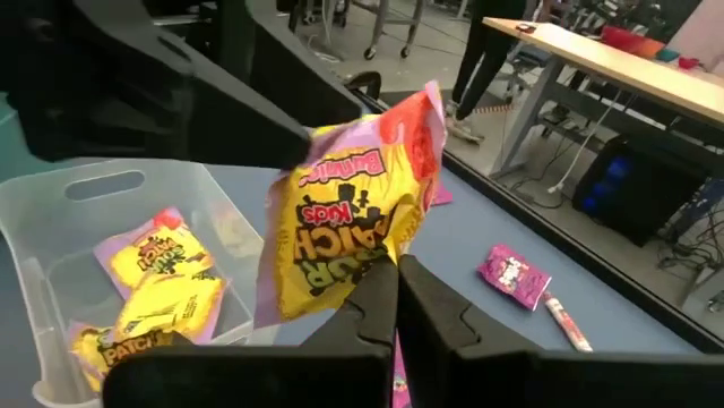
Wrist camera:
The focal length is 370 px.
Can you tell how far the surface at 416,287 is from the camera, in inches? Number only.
3.3

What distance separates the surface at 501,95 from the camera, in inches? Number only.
147.7

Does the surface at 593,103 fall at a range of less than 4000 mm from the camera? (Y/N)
Y

